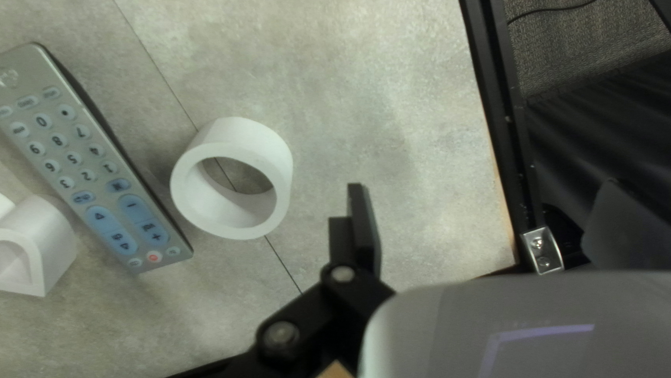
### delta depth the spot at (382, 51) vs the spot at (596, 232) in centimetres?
7.7 centimetres

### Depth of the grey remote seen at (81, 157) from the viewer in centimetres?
22.6 centimetres

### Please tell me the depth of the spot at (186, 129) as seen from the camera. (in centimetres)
24.6 centimetres

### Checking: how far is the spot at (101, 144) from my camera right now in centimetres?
22.2 centimetres

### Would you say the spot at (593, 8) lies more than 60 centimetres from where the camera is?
Yes

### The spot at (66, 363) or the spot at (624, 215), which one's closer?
The spot at (624, 215)

